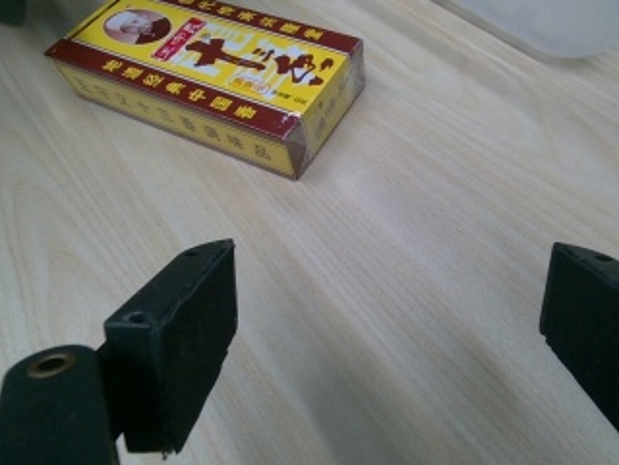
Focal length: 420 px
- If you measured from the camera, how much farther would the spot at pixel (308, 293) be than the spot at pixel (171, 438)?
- 70 mm
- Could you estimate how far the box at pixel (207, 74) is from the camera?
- 164 mm
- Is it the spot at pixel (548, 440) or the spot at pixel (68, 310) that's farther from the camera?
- The spot at pixel (68, 310)
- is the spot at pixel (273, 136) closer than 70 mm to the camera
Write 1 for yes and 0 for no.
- 0
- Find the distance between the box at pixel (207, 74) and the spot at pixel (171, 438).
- 135 mm
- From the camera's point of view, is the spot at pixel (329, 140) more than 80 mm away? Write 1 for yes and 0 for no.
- 1
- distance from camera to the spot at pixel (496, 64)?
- 179 mm
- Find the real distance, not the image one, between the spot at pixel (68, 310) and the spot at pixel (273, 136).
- 90 mm
